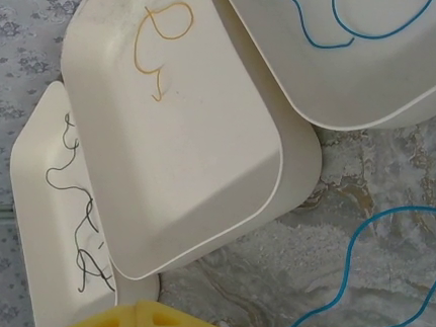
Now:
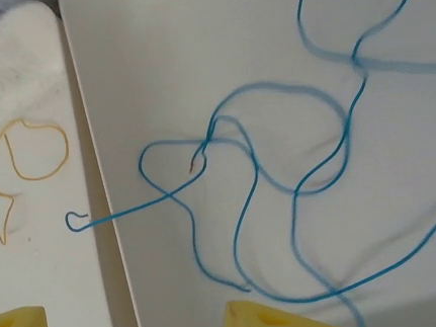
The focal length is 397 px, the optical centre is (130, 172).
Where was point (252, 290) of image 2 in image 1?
[357, 40]
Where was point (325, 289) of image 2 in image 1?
[416, 9]
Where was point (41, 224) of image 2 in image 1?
[184, 77]
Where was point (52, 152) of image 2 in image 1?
[180, 23]
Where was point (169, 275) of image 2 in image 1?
[286, 45]
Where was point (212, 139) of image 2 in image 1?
out of view
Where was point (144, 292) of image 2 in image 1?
[266, 46]
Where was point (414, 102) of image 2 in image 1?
out of view
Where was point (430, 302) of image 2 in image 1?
out of view
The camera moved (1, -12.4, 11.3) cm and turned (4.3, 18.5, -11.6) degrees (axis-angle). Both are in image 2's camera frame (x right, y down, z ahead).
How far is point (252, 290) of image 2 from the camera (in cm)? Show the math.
Same point in image 1: (357, 40)
Lens distortion: small
With the camera's turn undone = (357, 40) rotated by (-4.3, -18.5, 11.6) degrees = (223, 116)
Disparity in y = 116 − 290 = -174 px
Pixels from centre = 116 − 172 = -56 px
Depth = (focal length × move down − pixels from centre × move ahead) / disparity = (397 × (-12.4) − (-56) × 11.3) / (-174) = (-4922.8 − (-632.8)) / (-174) = -4290 / (-174) = 24.7 cm
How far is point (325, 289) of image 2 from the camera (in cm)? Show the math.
Same point in image 1: (416, 9)
Lens distortion: small
With the camera's turn undone = (416, 9) rotated by (-4.3, -18.5, 11.6) degrees = (269, 103)
Disparity in y = 103 − 289 = -186 px
Pixels from centre = 103 − 172 = -69 px
Depth = (focal length × move down − pixels from centre × move ahead) / disparity = (397 × (-12.4) − (-69) × 11.3) / (-186) = (-4922.8 − (-779.7)) / (-186) = -4143.1 / (-186) = 22.3 cm
